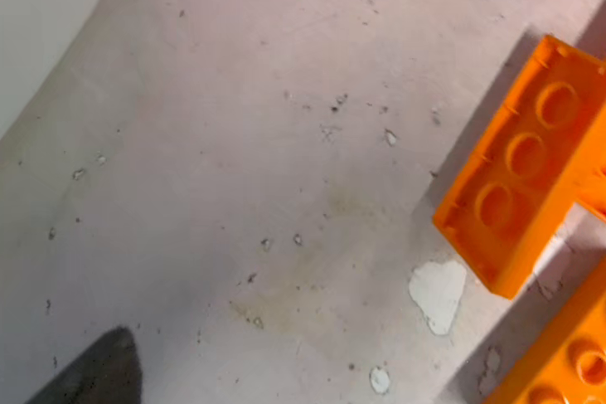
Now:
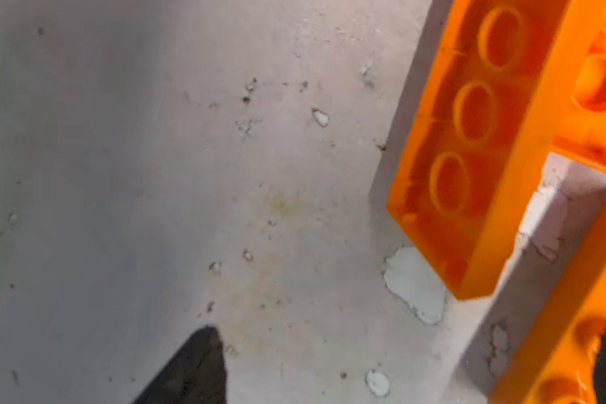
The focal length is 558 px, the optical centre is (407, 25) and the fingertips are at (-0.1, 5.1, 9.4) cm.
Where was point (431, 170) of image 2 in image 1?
[478, 195]
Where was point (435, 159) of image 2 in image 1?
[483, 187]
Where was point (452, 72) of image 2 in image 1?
[507, 125]
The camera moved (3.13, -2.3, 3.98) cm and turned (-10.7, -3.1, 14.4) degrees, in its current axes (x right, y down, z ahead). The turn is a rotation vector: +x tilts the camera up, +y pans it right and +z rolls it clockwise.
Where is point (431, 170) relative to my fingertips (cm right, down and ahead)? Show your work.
Same point in image 1: (478, 195)
Lens distortion: small
With the camera's turn undone = (478, 195) rotated by (10.7, 3.1, -14.4) degrees = (532, 62)
Parallax in y = 62 − 170 = -108 px
Pixels from centre = 62 − 25 = 37 px
Depth = (focal length × move down − pixels from centre × move ahead) / parallax = (558 × (-2.3) − 37 × 3.98) / (-108) = (-1283.4 − 147.26) / (-108) = -1430.66 / (-108) = 13.2 cm
Right of the camera ≈ 0.6 cm
Down from the camera ≈ 3.2 cm
From the fingertips = (right, down, depth) − fingertips = (0.6, 3.2, 13.2) − (-0.1, 5.1, 9.4) = (0.7, -1.9, 3.8) cm
Between the fingers? no
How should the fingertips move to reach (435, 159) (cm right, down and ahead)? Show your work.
Same point in image 1: (483, 187)
Lens distortion: small
With the camera's turn undone = (483, 187) rotated by (10.7, 3.1, -14.4) degrees = (535, 54)
Parallax in y = 54 − 159 = -105 px
Pixels from centre = 54 − 25 = 29 px
Depth = (focal length × move down − pixels from centre × move ahead) / parallax = (558 × (-2.3) − 29 × 3.98) / (-105) = (-1283.4 − 115.42) / (-105) = -1398.82 / (-105) = 13.3 cm
Right of the camera ≈ 0.7 cm
Down from the camera ≈ 3.0 cm
From the fingertips = (right, down, depth) − fingertips = (0.7, 3.0, 13.3) − (-0.1, 5.1, 9.4) = (0.8, -2.1, 3.9) cm
Between the fingers? no
